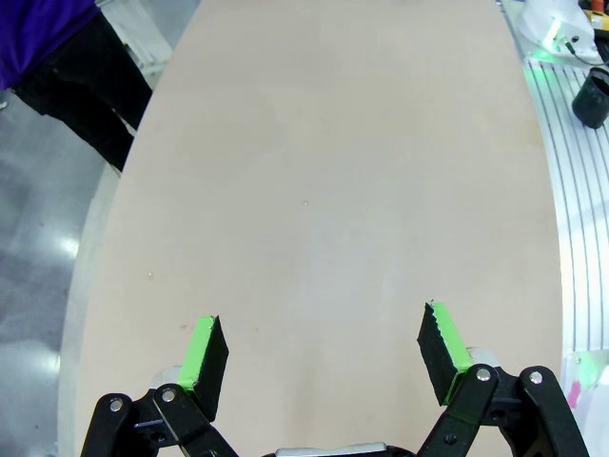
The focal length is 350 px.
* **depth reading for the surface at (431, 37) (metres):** 0.457
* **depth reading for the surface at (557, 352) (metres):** 0.286
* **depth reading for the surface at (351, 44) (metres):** 0.482
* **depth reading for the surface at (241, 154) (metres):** 0.452
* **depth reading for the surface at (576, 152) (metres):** 0.525
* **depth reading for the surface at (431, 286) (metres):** 0.344
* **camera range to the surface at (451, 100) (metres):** 0.412
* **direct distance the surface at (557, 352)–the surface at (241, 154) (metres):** 0.460
